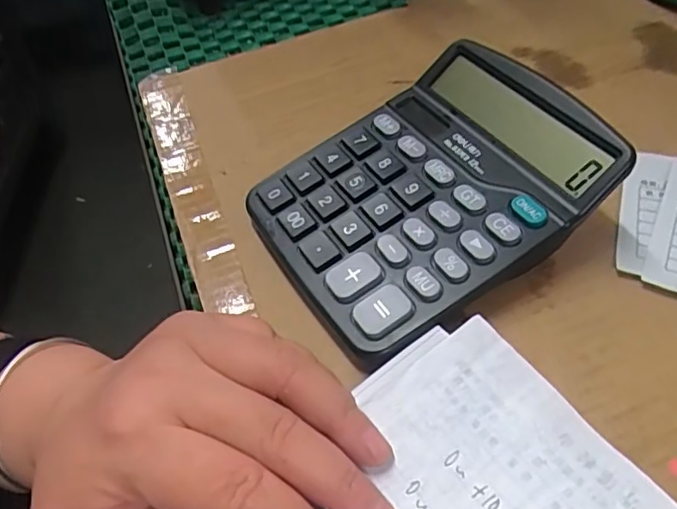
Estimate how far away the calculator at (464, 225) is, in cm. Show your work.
Edges: (302, 299), (579, 100)
Real span ≈ 15.7 cm
Apparent span = √((579 − 302)² + (299 − 100)²) = 341 px
Focal length ≈ 590 px
Distance from the camera = focal length × real span / apparent span = 590 × 15.7 / 341 = 27.2 cm
